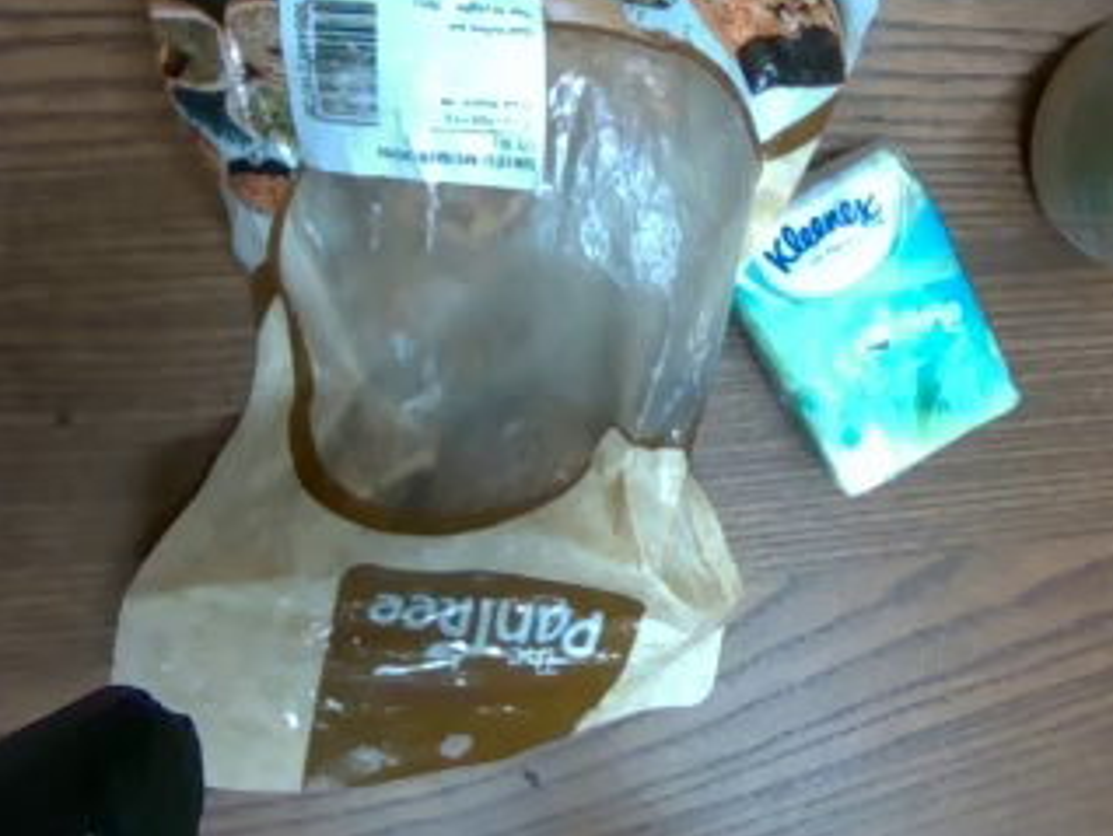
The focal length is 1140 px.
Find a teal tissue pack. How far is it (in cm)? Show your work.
Pixel: (855, 302)
Endpoints: (798, 193), (939, 447)
Apparent size = sqrt((939 - 798)^2 + (447 - 193)^2) = 291 px
True size: about 7.3 cm
Distance from the camera = focal length * true size / apparent size = 1140 * 7.3 / 291 = 28.6 cm
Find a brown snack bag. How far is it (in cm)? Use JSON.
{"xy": [505, 92], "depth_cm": 22.0}
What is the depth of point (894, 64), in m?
0.291
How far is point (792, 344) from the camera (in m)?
0.275
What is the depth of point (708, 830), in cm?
33.6
